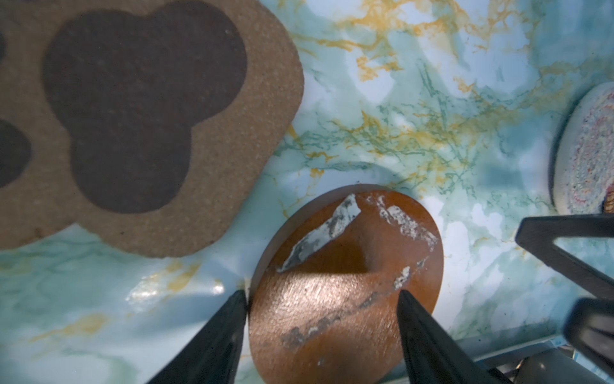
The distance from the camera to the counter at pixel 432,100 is 112mm.
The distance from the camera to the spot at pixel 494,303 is 177mm.
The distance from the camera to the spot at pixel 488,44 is 120mm.
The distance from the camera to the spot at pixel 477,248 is 154mm.
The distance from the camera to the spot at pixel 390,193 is 100mm.
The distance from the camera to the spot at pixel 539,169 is 164mm.
